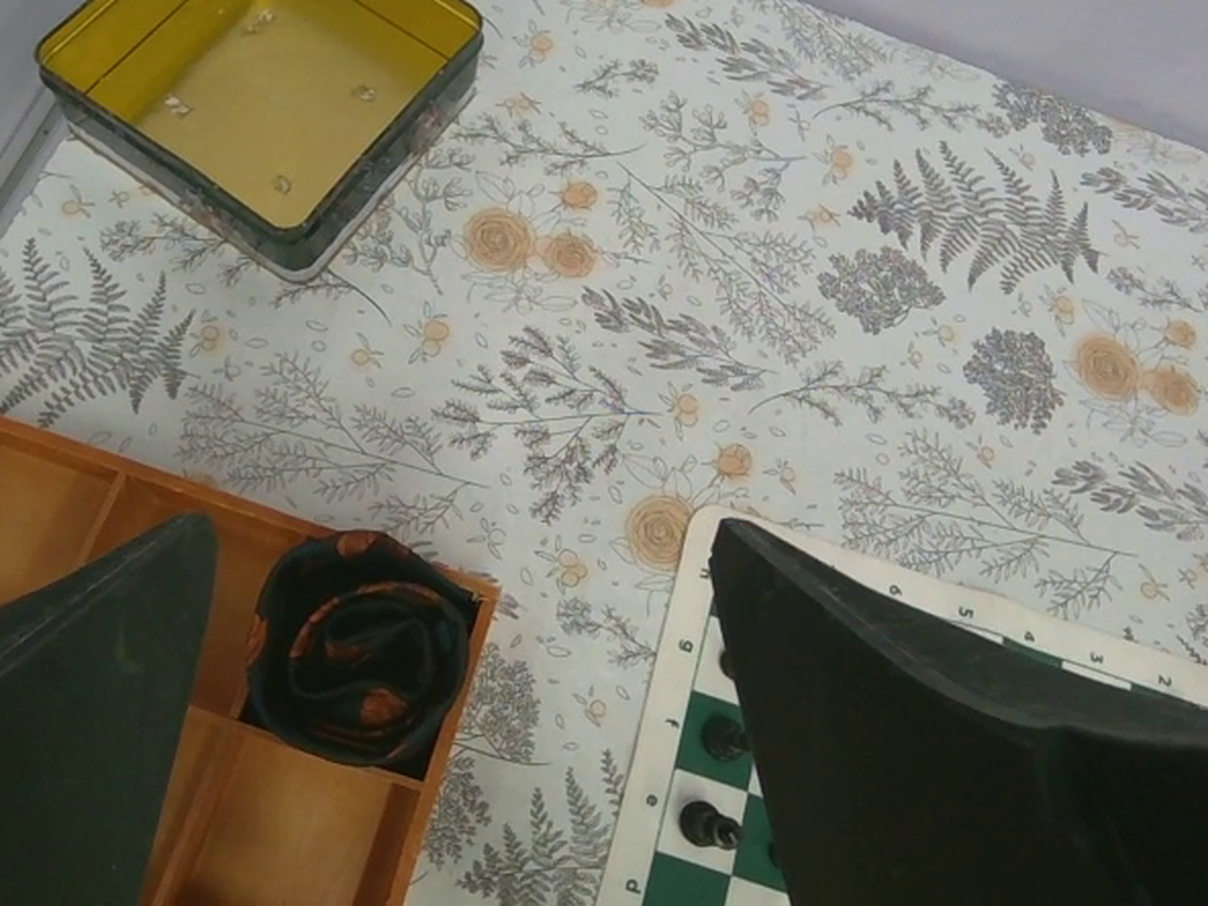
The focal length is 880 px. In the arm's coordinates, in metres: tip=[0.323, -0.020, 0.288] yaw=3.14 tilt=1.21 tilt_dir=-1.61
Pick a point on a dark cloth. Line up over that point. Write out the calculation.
Dark cloth: at (358, 641)
Spot straight below the gripper: (417, 649)
Gap right in the picture ≈ -0.025 m
Gap up in the picture ≈ 0.003 m
Picture right, in the arm's axes = (cos(yaw), sin(yaw)) = (cos(3.14), sin(3.14)) = (-1.000, 0.002)
Picture up, in the arm's axes = (-sin(yaw), cos(yaw)) = (-0.002, -1.000)
Move = gap right × picture right + gap up × picture up = -0.025 × (-1.000, 0.002) + 0.003 × (-0.002, -1.000) = (0.025, -0.003) m
New position = tip + move = (0.323, -0.020) + (0.025, -0.003) = (0.348, -0.023) m
Length of the move = √(0.025² + (-0.003)²) = 0.025 m
Lined up before moving (within 0.02 m)? 0.025 ≥ 0.02, so no
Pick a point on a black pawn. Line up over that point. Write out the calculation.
Black pawn: at (707, 825)
Spot straight below the gripper: (417, 649)
Gap right in the picture ≈ 0.133 m
Gap up in the picture ≈ -0.073 m
Picture right, in the arm's axes = (cos(yaw), sin(yaw)) = (cos(3.14), sin(3.14)) = (-1.000, 0.002)
Picture up, in the arm's axes = (-sin(yaw), cos(yaw)) = (-0.002, -1.000)
Move = gap right × picture right + gap up × picture up = 0.133 × (-1.000, 0.002) + (-0.073) × (-0.002, -1.000) = (-0.133, 0.073) m
New position = tip + move = (0.323, -0.020) + (-0.133, 0.073) = (0.190, 0.053) m
Length of the move = √((-0.133)² + 0.073²) = 0.152 m
Lined up before moving (within 0.02 m)? 0.152 ≥ 0.02, so no
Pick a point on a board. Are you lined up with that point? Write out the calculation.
Board: at (664, 870)
Spot straight below the gripper: (417, 649)
Gap right in the picture ≈ 0.116 m
Gap up in the picture ≈ -0.093 m
Picture right, in the arm's axes = (cos(yaw), sin(yaw)) = (cos(3.14), sin(3.14)) = (-1.000, 0.002)
Picture up, in the arm's axes = (-sin(yaw), cos(yaw)) = (-0.002, -1.000)
Move = gap right × picture right + gap up × picture up = 0.116 × (-1.000, 0.002) + (-0.093) × (-0.002, -1.000) = (-0.116, 0.093) m
New position = tip + move = (0.323, -0.020) + (-0.116, 0.093) = (0.207, 0.073) m
Length of the move = √((-0.116)² + 0.093²) = 0.149 m
Lined up (within 0.02 m)? 0.149 ≥ 0.02, so no
